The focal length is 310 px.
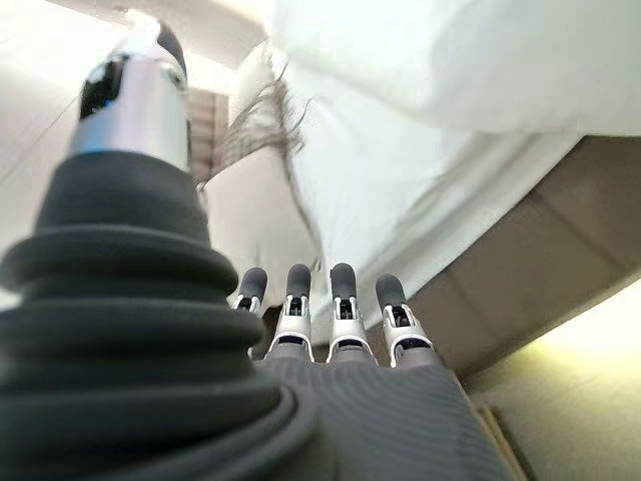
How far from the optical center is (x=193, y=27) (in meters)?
2.256

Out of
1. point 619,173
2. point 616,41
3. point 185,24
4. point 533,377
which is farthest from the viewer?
point 185,24

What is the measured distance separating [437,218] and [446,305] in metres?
0.181

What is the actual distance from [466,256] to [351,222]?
0.219 meters

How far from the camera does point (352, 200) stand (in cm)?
64.9

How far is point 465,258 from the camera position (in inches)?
23.06

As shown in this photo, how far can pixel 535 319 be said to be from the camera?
493 millimetres

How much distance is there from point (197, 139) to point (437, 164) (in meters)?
1.365

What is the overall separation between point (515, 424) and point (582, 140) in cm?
54.7

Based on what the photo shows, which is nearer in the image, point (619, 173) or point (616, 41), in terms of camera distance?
point (616, 41)

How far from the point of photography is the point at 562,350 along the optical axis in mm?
590

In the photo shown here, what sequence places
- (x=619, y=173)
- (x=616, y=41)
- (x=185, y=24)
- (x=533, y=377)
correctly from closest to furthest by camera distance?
(x=616, y=41), (x=619, y=173), (x=533, y=377), (x=185, y=24)

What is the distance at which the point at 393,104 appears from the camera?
1.935ft

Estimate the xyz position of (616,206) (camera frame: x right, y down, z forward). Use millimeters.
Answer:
(420, -17, 421)

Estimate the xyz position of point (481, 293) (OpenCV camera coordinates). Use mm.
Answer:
(322, 129, 558)

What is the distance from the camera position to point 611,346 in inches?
21.20

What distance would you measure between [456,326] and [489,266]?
0.130m

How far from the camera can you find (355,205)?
0.640 meters

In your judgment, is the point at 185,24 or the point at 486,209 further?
the point at 185,24

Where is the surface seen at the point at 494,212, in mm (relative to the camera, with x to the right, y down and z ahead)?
(331, -13, 536)

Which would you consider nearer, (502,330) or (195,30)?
(502,330)

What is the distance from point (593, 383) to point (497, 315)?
213mm

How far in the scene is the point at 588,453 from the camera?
1.742ft
